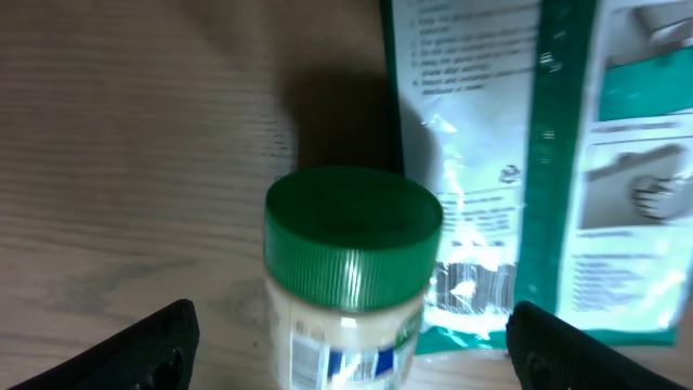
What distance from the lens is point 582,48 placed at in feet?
0.404

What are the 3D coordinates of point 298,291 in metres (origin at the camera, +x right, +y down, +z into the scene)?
(-0.016, 0.031, 0.113)

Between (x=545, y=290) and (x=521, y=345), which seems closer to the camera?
(x=521, y=345)

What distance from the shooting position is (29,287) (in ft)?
0.686

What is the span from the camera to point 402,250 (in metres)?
0.108

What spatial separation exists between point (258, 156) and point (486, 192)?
10.3 cm

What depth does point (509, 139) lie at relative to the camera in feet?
0.457

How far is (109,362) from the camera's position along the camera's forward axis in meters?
0.064

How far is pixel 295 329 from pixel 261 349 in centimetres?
11.8

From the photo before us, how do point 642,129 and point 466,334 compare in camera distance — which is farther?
point 466,334

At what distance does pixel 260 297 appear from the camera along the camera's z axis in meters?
0.201

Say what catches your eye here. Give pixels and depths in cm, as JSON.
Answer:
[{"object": "small jar", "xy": [345, 293], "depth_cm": 10.9}]

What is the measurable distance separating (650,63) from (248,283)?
20.3 centimetres

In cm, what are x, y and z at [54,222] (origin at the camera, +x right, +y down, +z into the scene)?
(-15.8, 1.5, 18.6)

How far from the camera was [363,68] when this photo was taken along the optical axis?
0.142 m

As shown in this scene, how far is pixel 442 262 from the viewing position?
0.168 metres

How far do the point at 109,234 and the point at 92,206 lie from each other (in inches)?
0.69
